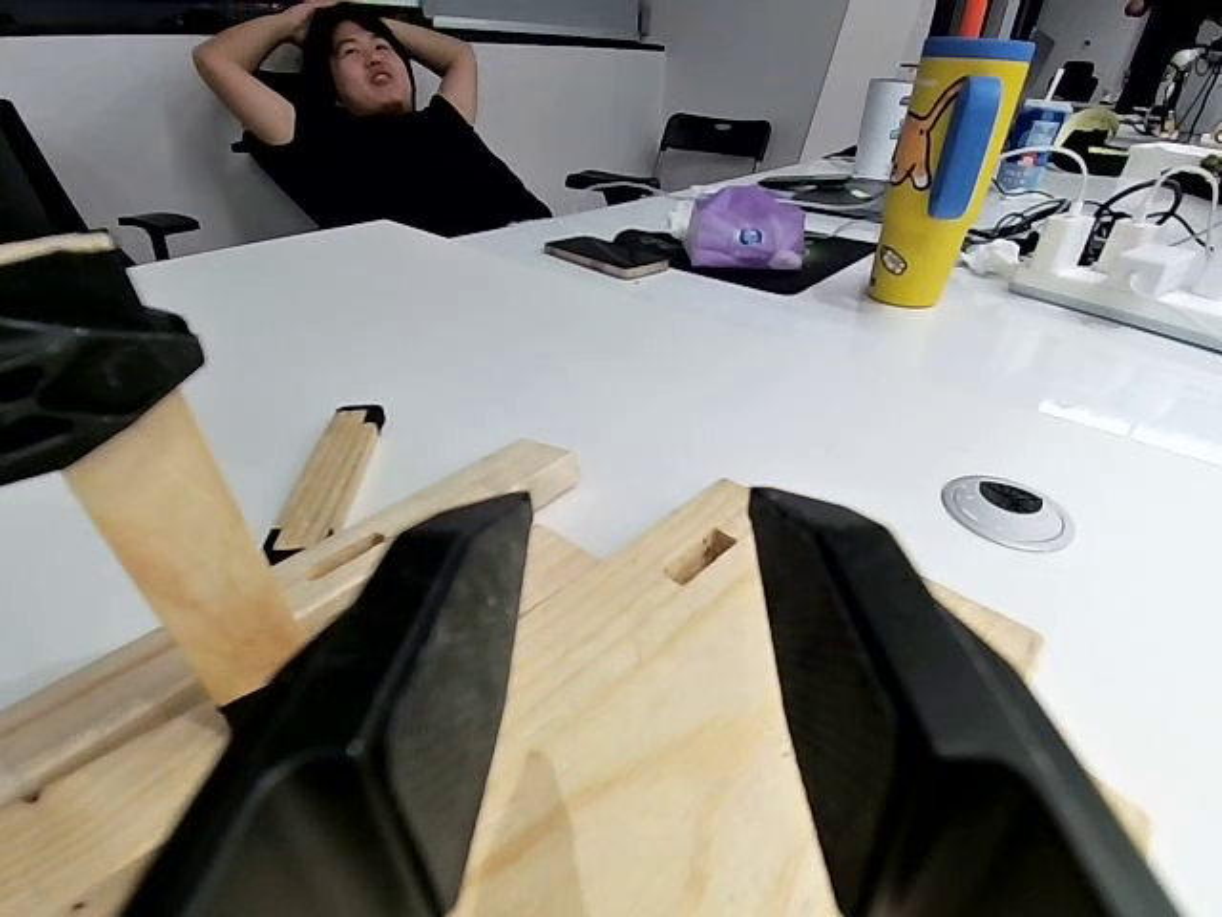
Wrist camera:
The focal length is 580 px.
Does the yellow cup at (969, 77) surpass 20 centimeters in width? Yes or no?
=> No.
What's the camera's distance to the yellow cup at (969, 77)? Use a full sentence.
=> The yellow cup at (969, 77) is at a depth of 42.5 centimeters.
